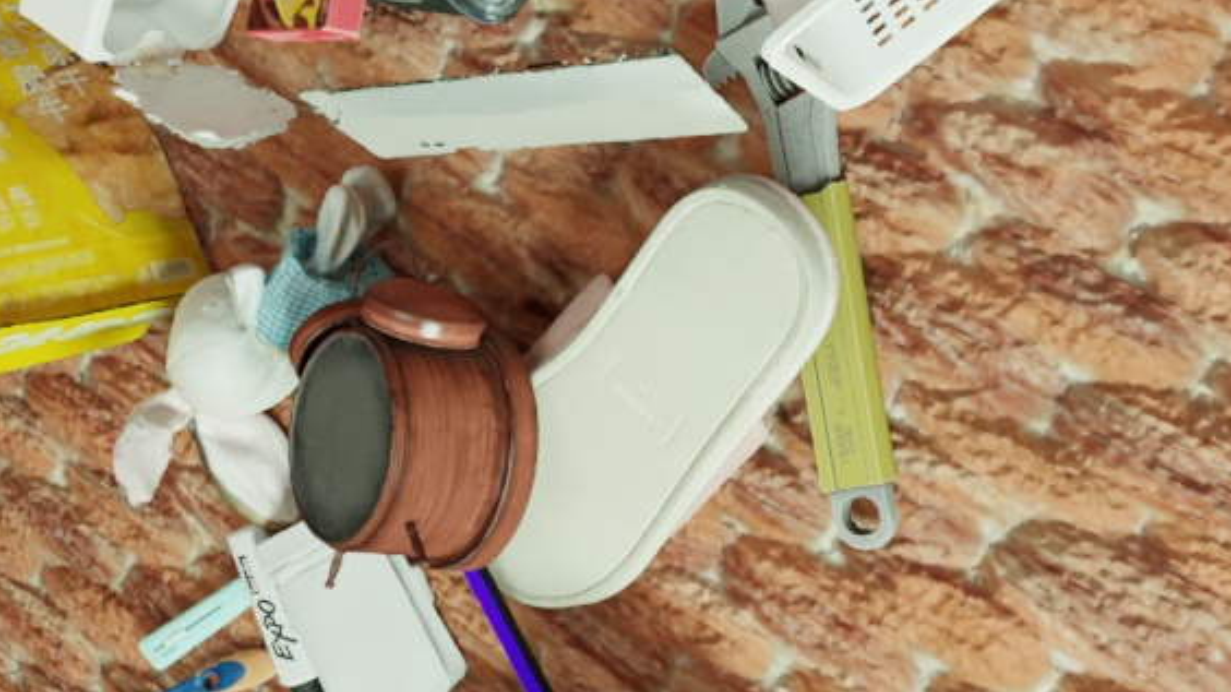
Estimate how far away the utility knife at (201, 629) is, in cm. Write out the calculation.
Edges: (144, 659), (249, 589)
True size parallel to the image plane ≈ 7.1 cm
Size in pixels = √((249 - 144)² + (659 - 589)²) = 126 px
Focal length ≈ 2000 px
Distance = focal length · true size / size in pixels = 2000 · 7.1 / 126 = 112.7 cm
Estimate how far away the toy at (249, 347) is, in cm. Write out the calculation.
Edges: (366, 165), (233, 507)
True size parallel to the image plane ≈ 18.7 cm
Size in pixels = √((366 - 233)² + (507 - 165)²) = 367 px
Distance = focal length · true size / size in pixels = 2000 · 18.7 / 367 = 101.9 cm
